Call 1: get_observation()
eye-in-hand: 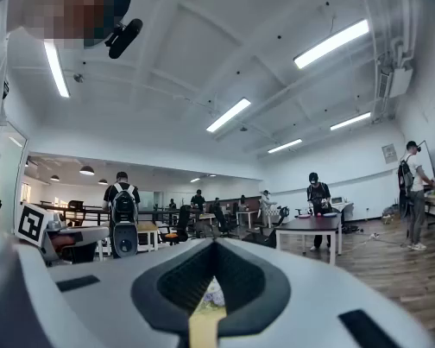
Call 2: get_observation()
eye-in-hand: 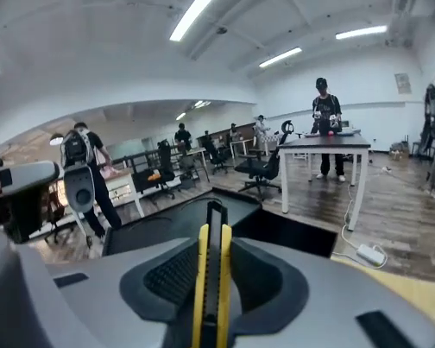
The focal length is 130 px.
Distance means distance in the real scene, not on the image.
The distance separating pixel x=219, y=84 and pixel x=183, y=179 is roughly 3.11 m.
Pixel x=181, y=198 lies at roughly 2.29 m from the camera.
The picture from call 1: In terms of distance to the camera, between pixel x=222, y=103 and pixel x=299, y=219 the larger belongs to pixel x=222, y=103.
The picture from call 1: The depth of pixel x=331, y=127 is 2.76 m.
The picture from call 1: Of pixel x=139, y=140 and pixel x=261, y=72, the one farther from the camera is pixel x=139, y=140.
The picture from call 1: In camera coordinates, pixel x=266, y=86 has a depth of 2.57 m.
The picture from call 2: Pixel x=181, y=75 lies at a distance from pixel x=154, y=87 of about 0.85 m.
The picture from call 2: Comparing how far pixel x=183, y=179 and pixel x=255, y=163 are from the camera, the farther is pixel x=183, y=179.
